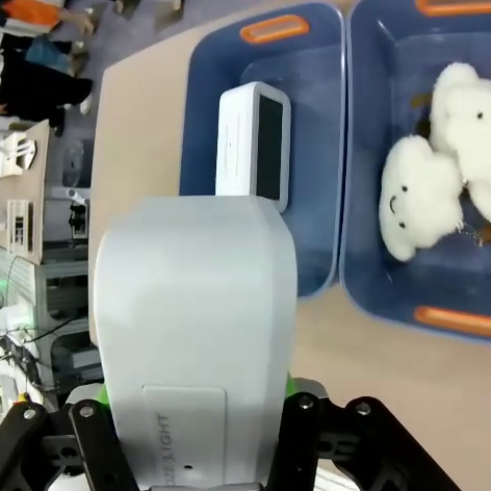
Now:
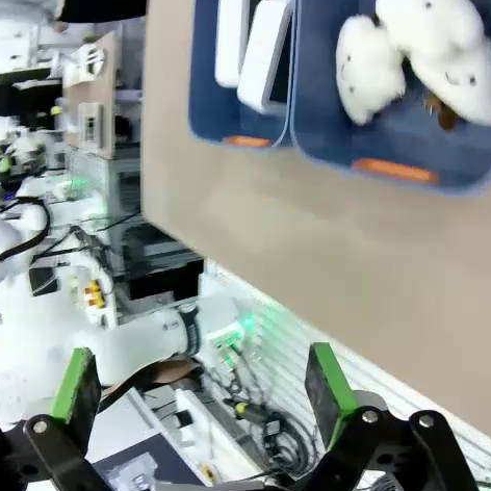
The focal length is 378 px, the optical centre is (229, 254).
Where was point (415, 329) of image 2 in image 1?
[454, 463]
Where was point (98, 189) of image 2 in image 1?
[24, 296]
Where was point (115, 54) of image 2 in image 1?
[47, 147]
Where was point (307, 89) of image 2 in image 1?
[353, 226]
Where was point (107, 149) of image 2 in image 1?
[36, 252]
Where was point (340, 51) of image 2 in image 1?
[390, 179]
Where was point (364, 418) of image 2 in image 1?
on the gripper
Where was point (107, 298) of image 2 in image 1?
hidden
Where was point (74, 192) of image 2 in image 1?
out of view
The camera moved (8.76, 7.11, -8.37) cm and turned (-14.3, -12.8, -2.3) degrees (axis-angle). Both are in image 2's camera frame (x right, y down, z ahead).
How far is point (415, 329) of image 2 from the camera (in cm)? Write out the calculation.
In image 1: (454, 463)
Lens distortion: too large to triangulate
Depth ≈ 36.6 cm
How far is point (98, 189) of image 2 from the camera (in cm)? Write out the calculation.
In image 1: (24, 296)
Lens distortion: too large to triangulate
Depth ≈ 185.9 cm
